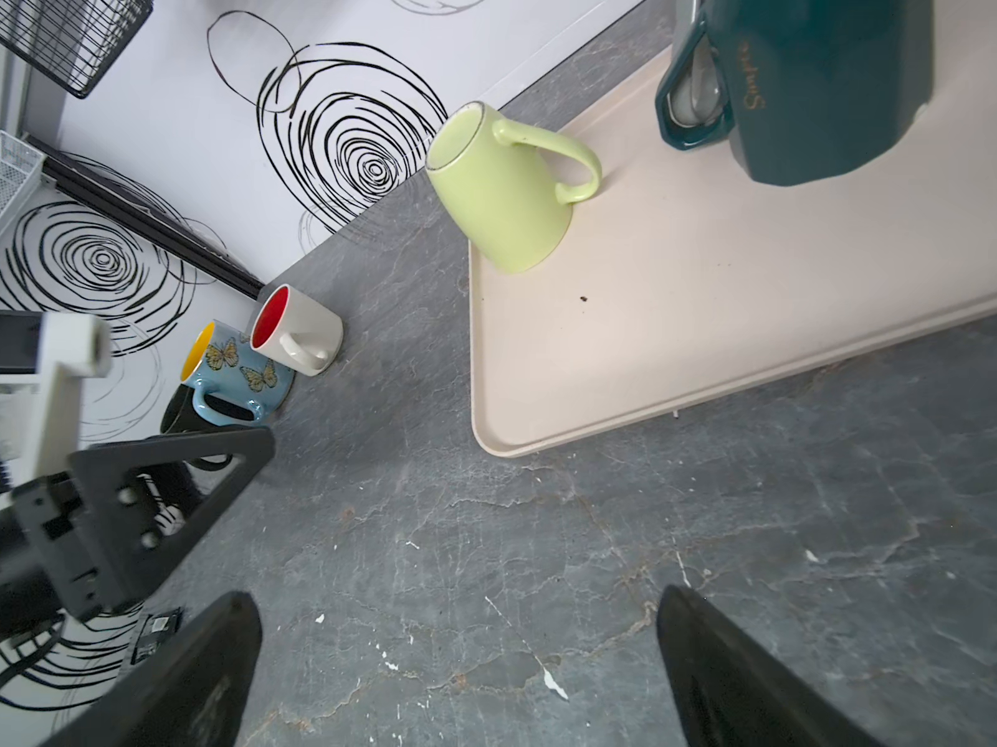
Along the image's vertical axis, the beige rounded plastic tray located at (713, 281) is displaced from the dark teal mug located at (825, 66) in this direction: down.
Horizontally, the dark teal mug falls on this side of the gripper in the photo: right
Direction to move the gripper sideways, away from the beige rounded plastic tray located at (713, 281): left.
